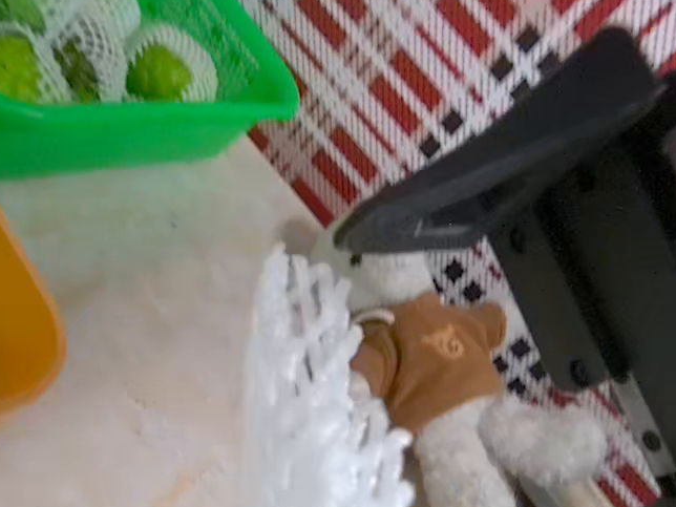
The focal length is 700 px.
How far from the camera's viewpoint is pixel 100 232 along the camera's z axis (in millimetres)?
539

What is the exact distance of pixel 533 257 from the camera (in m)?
0.207

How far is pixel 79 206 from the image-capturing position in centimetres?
54.2

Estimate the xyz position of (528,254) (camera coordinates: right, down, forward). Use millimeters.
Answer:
(56, 2, 209)

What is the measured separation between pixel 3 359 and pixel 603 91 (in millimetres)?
340

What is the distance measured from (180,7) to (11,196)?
31.0 centimetres

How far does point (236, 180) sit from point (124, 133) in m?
0.204

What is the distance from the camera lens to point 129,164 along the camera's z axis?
609 millimetres

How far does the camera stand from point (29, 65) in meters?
0.472

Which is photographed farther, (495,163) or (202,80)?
(202,80)

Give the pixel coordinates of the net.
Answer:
[314, 498]

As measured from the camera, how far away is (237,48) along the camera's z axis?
70.9cm

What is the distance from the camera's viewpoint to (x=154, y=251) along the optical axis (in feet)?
1.858

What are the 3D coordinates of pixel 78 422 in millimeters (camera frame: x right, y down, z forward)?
(-157, 97, 419)

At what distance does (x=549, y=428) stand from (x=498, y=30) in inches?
14.25

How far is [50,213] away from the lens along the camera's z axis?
518 mm
